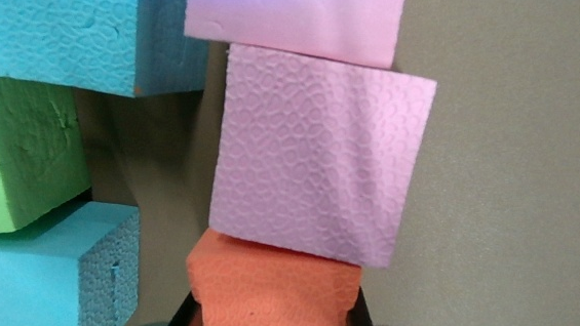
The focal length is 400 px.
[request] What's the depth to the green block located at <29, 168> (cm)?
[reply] 15.3 cm
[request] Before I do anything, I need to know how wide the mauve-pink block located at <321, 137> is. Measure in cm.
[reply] 5.8 cm
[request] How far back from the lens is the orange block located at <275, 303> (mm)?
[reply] 131 mm
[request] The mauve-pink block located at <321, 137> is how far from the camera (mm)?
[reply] 117 mm
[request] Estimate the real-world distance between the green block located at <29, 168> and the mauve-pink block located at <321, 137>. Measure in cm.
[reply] 11.8 cm
